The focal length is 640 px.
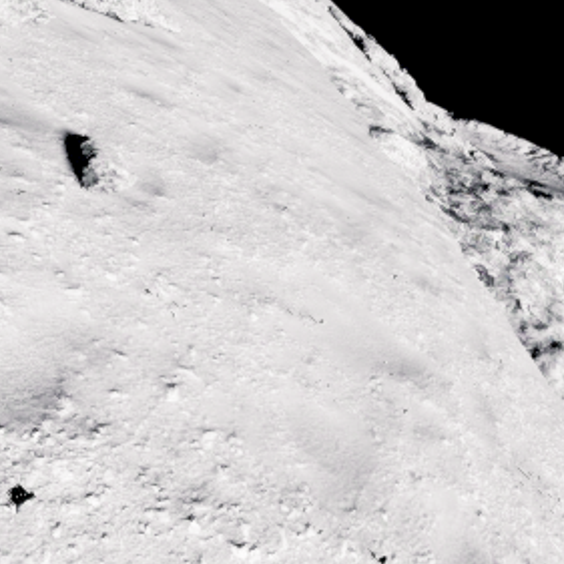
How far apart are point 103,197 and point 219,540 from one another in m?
3.11

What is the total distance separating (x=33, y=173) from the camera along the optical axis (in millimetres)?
5638

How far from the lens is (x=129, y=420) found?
436 cm

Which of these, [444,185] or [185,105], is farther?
[444,185]

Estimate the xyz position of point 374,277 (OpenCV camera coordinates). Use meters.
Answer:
(1.15, -0.07, 7.83)

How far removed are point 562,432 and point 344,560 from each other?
16.4ft

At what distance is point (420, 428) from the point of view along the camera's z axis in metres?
6.01

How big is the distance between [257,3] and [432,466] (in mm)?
13662

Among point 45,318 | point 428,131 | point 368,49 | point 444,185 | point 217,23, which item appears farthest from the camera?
point 368,49

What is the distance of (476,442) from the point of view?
6.47 meters

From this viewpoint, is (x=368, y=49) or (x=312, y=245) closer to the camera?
(x=312, y=245)

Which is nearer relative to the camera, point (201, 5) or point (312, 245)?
point (312, 245)

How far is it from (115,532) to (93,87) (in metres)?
5.08

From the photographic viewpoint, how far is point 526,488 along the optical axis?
650 centimetres

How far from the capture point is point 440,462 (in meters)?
5.79

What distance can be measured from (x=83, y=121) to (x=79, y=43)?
1.90m

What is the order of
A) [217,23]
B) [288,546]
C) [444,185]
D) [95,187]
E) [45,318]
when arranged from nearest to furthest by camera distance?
[288,546] < [45,318] < [95,187] < [217,23] < [444,185]

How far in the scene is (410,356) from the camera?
272 inches

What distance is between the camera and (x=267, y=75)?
11.7 meters

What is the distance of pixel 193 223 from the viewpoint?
6.44 m

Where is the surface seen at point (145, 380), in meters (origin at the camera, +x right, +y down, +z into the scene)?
(-0.84, 0.60, 4.66)

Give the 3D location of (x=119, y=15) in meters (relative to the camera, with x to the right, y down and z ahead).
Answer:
(-2.19, -3.72, 9.07)

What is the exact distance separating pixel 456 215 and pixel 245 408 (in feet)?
28.6
